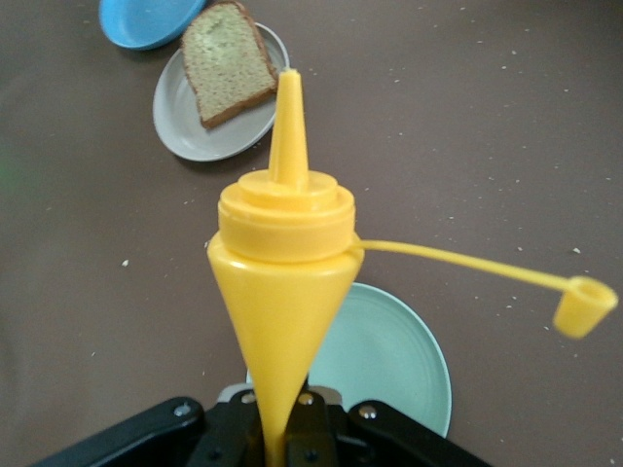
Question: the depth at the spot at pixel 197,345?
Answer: The camera is 17.3 inches from the spot at pixel 197,345.

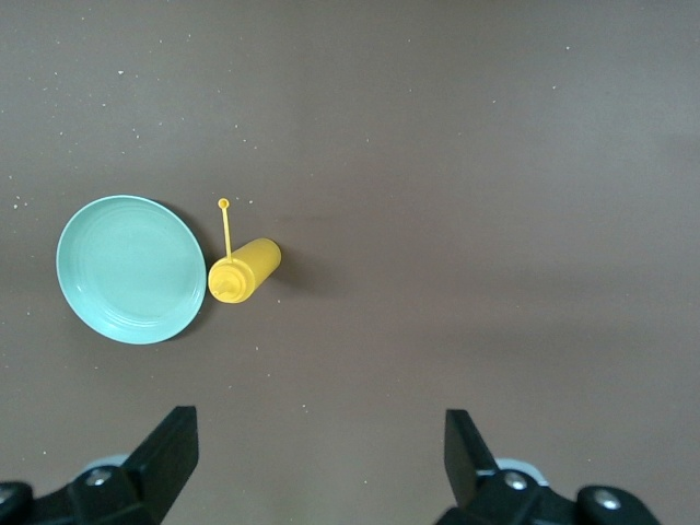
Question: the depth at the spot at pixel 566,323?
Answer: The camera is 22.3 inches from the spot at pixel 566,323.

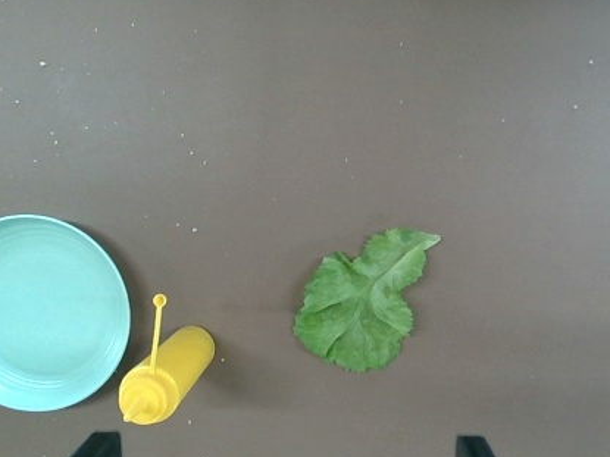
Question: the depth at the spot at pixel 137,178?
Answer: The camera is 22.9 inches from the spot at pixel 137,178.

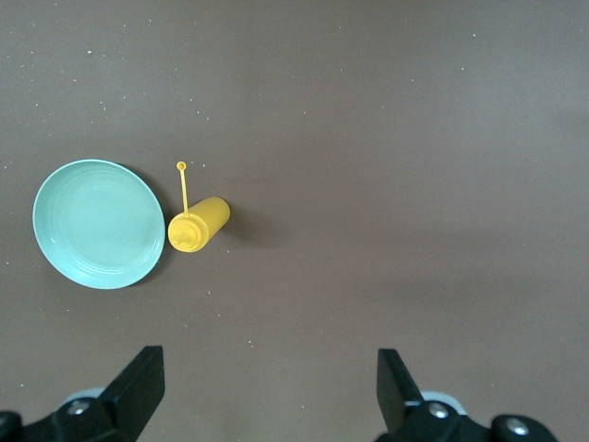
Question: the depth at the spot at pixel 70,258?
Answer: The camera is 22.4 inches from the spot at pixel 70,258.

